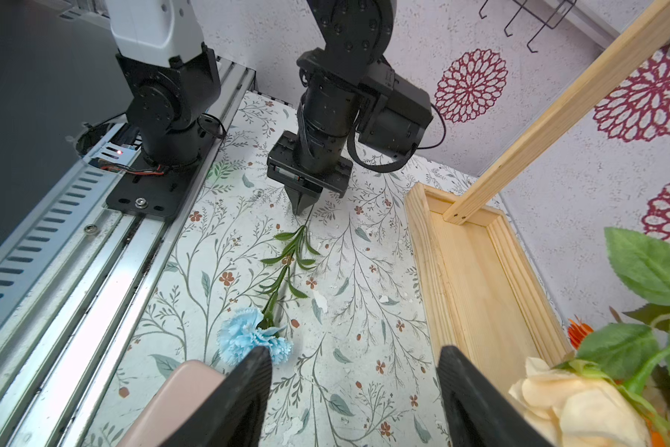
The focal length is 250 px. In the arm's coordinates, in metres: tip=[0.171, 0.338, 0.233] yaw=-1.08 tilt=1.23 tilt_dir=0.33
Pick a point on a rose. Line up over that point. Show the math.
Rose: at (579, 412)
Going straight down, the gripper lands at: (265, 422)
Gap right in the picture ≈ 0.131 m
Gap up in the picture ≈ -0.008 m (as if seen from straight overhead; perspective puts the point's pixel above the landing spot)
Picture right, in the arm's axes = (cos(yaw), sin(yaw)) = (cos(-1.08), sin(-1.08)) = (0.471, -0.882)
Picture up, in the arm's axes = (-sin(yaw), cos(yaw)) = (0.882, 0.471)
Move = gap right × picture right + gap up × picture up = 0.131 × (0.471, -0.882) + (-0.008) × (0.882, 0.471) = (0.055, -0.119) m
Target = tip + move = (0.171, 0.338) + (0.055, -0.119) = (0.226, 0.219) m
Length of the move = √(0.055² + (-0.119)²) = 0.131 m
Lined up already (within 0.02 m)? 0.131 ≥ 0.02, so no
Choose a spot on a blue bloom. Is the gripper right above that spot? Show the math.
Blue bloom: at (239, 334)
Going straight down, the gripper lands at: (265, 422)
Gap right in the picture ≈ -0.045 m
Gap up in the picture ≈ 0.057 m
Picture right, in the arm's axes = (cos(yaw), sin(yaw)) = (cos(-1.08), sin(-1.08)) = (0.471, -0.882)
Picture up, in the arm's axes = (-sin(yaw), cos(yaw)) = (0.882, 0.471)
Move = gap right × picture right + gap up × picture up = -0.045 × (0.471, -0.882) + 0.057 × (0.882, 0.471) = (0.029, 0.067) m
Target = tip + move = (0.171, 0.338) + (0.029, 0.067) = (0.200, 0.405) m
Length of the move = √(0.029² + 0.067²) = 0.073 m
Lined up (within 0.02 m)? 0.073 ≥ 0.02, so no
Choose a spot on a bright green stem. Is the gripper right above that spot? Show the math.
Bright green stem: at (634, 385)
Going straight down, the gripper lands at: (265, 422)
Gap right in the picture ≈ 0.164 m
Gap up in the picture ≈ 0.003 m
Picture right, in the arm's axes = (cos(yaw), sin(yaw)) = (cos(-1.08), sin(-1.08)) = (0.471, -0.882)
Picture up, in the arm's axes = (-sin(yaw), cos(yaw)) = (0.882, 0.471)
Move = gap right × picture right + gap up × picture up = 0.164 × (0.471, -0.882) + 0.003 × (0.882, 0.471) = (0.080, -0.143) m
Target = tip + move = (0.171, 0.338) + (0.080, -0.143) = (0.251, 0.195) m
Length of the move = √(0.080² + (-0.143)²) = 0.164 m
Lined up (within 0.02 m)? 0.164 ≥ 0.02, so no
